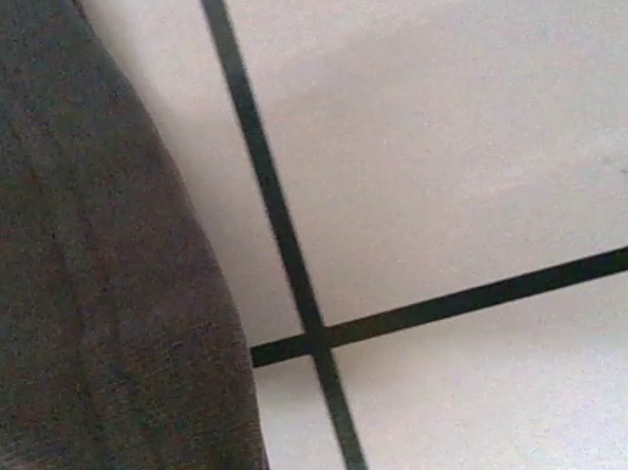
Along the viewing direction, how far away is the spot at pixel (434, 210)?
12 cm
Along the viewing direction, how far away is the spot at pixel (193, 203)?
12 cm
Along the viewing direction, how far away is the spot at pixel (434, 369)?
12 cm
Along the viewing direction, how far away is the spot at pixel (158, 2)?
12 cm
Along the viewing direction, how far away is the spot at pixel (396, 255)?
12 cm
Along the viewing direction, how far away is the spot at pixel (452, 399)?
12 cm
